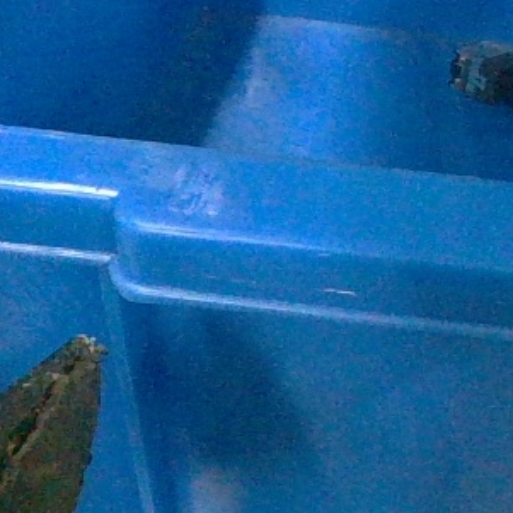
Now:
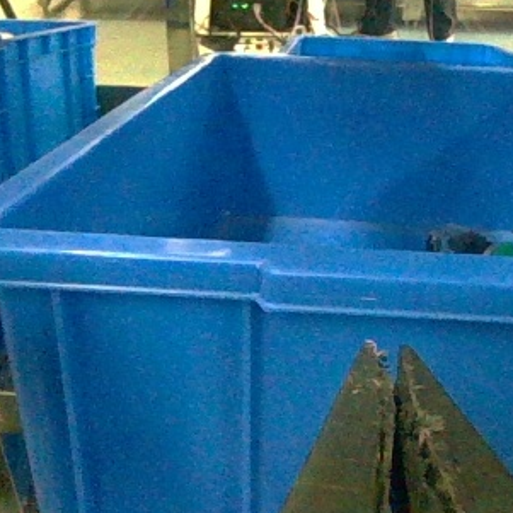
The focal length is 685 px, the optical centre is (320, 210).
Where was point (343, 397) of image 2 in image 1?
on the gripper
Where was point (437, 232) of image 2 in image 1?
[467, 51]
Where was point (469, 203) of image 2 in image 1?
[510, 9]
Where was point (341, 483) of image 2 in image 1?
on the gripper
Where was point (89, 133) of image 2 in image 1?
out of view
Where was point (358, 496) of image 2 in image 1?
on the gripper
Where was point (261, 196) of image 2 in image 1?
out of view
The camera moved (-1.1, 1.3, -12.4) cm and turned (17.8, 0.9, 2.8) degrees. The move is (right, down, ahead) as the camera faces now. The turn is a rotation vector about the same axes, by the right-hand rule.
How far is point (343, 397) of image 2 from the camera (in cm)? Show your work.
Match in image 1: it moves with the camera, so can't triangulate
Depth by eye ≈ 8.5 cm
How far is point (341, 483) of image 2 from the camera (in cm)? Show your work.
Match in image 1: it moves with the camera, so can't triangulate
Depth by eye ≈ 7.1 cm
